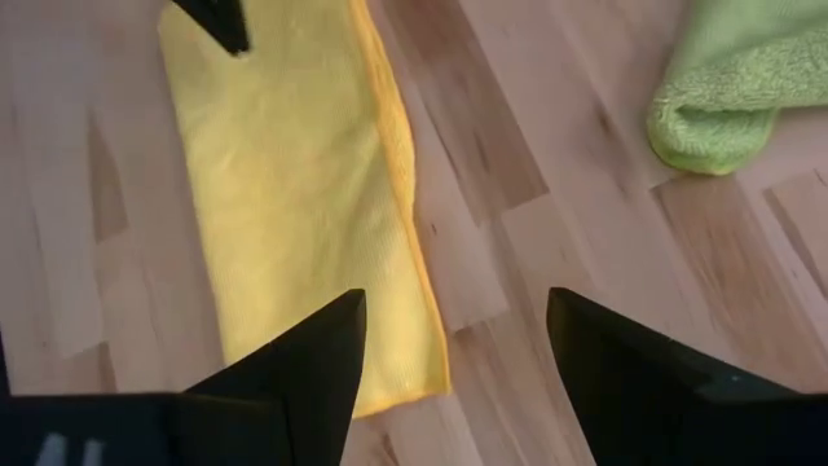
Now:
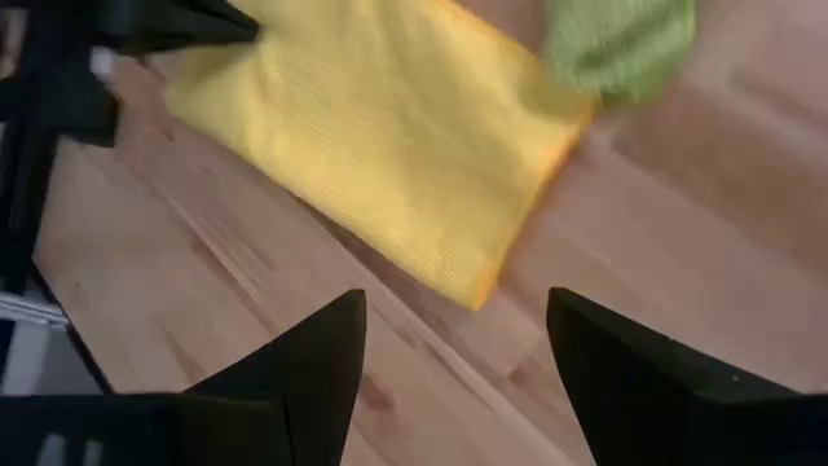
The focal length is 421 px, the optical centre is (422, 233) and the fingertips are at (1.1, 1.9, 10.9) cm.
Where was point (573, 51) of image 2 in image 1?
[690, 93]
